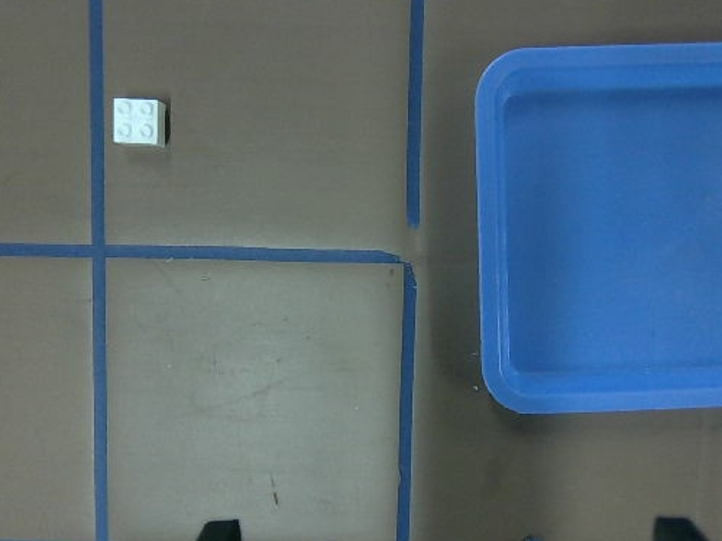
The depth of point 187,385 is 53 cm.
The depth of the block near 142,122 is 51 cm.
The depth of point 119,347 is 53 cm.
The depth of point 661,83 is 50 cm.
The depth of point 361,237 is 52 cm.
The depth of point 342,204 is 52 cm.
